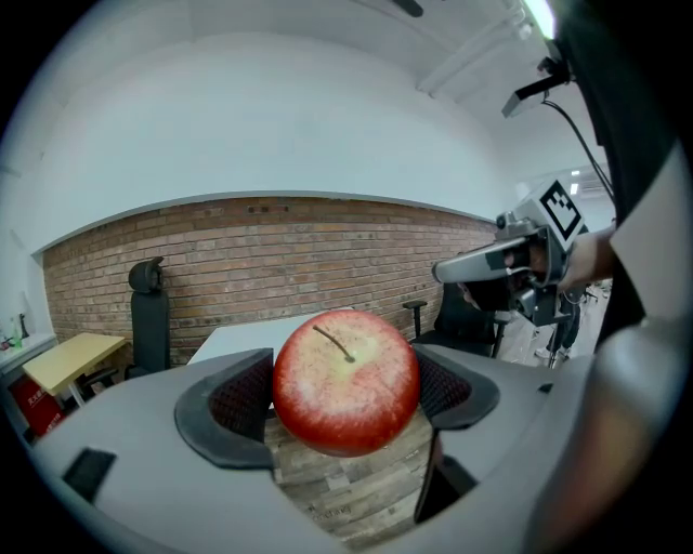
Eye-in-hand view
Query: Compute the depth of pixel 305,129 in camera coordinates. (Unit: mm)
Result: 650 mm
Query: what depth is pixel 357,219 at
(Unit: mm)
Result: 948 mm
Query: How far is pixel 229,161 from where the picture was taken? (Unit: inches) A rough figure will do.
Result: 21 in
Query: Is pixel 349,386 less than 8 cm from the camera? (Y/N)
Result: Y
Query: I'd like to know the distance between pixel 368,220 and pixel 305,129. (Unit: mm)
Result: 619 mm
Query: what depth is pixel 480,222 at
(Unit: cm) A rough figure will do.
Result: 167 cm
